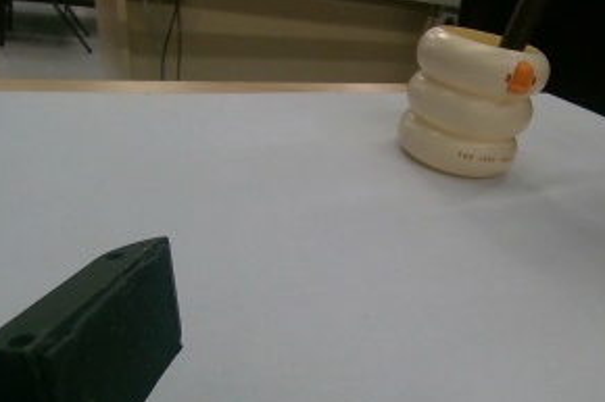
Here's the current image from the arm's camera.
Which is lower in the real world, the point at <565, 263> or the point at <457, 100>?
the point at <565, 263>

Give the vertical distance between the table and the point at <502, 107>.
approx. 60 millimetres

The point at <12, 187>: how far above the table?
approx. 0 millimetres

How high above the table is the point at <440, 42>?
approx. 91 millimetres

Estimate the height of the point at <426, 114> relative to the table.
approx. 40 millimetres

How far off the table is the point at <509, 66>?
approx. 89 millimetres

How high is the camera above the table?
approx. 141 millimetres

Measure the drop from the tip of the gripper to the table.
approx. 75 millimetres

